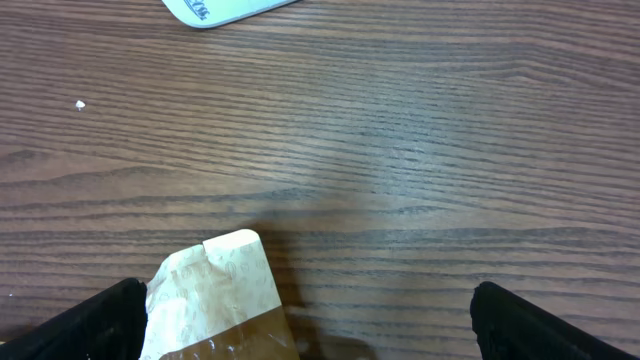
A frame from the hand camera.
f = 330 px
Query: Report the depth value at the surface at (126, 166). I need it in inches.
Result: I'd estimate 8.1 inches.
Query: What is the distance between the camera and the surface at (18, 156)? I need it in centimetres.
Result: Somewhere near 21.4 centimetres.
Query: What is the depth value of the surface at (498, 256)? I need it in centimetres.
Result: Estimated at 18.3 centimetres.
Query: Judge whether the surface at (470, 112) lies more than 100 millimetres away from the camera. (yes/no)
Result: Yes.
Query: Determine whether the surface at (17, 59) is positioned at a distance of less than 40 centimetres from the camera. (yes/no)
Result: Yes.
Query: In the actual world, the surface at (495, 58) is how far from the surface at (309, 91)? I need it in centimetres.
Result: Around 11.2 centimetres.
